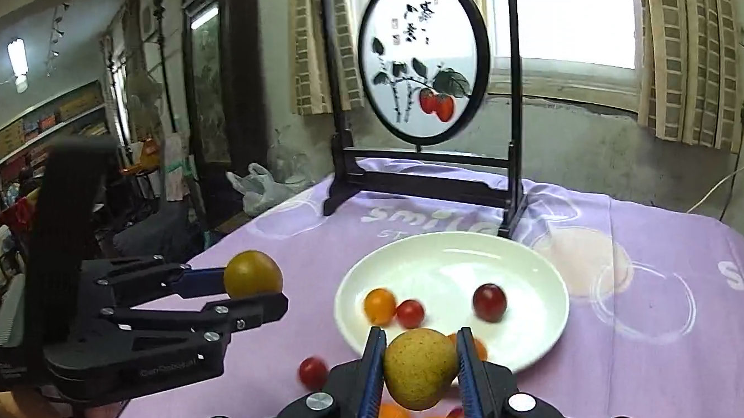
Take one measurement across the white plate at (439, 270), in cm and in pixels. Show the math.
Physical size ~ 25.8 cm
Edge pixels: (340, 284), (568, 310)
Size in pixels = sqrt((568 - 340)**2 + (310 - 284)**2) = 229 px
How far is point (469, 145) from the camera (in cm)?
118.8
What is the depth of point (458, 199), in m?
0.586
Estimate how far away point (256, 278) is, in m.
0.183
